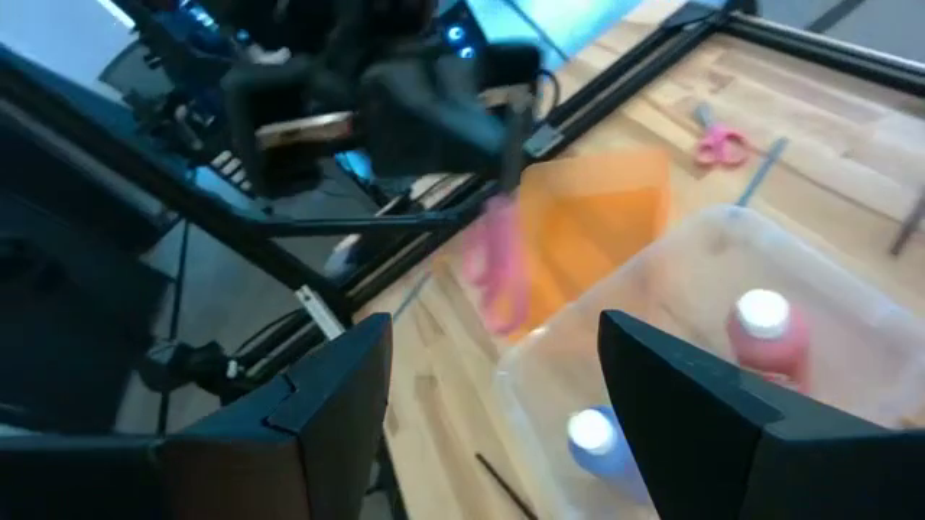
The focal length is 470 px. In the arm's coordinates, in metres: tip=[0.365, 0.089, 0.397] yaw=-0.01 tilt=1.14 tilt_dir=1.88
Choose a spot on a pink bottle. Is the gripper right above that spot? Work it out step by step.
Pink bottle: at (766, 325)
Spot straight below the gripper: below the image
Error right in the image ≈ 0.063 m
Error up in the image ≈ 0.105 m
Image right, in the arm's axes = (cos(yaw), sin(yaw)) = (cos(-0.01), sin(-0.01)) = (1.000, -0.010)
Image up, in the arm's axes = (-sin(yaw), cos(yaw)) = (0.010, 1.000)
Move = error right × image right + error up × image up = 0.063 × (1.000, -0.010) + 0.105 × (0.010, 1.000) = (0.064, 0.104) m
Goal = tip + move = (0.365, 0.089) + (0.064, 0.104) = (0.429, 0.193) m
Distance to move = √(0.064² + 0.104²) = 0.122 m
Lined up (within 0.02 m)? 0.122 ≥ 0.02, so no
